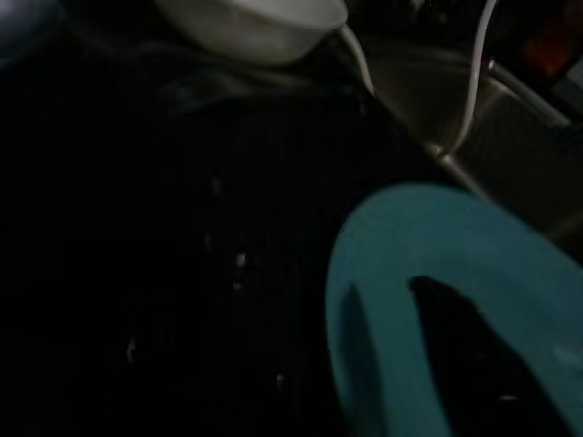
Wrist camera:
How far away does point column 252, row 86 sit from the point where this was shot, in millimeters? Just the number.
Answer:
242
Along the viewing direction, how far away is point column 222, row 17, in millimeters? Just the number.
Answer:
211
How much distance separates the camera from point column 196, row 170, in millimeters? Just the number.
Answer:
175
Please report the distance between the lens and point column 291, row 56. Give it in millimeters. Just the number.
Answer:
261
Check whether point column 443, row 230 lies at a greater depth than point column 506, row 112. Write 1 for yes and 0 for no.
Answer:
0
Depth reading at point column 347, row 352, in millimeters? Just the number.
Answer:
129
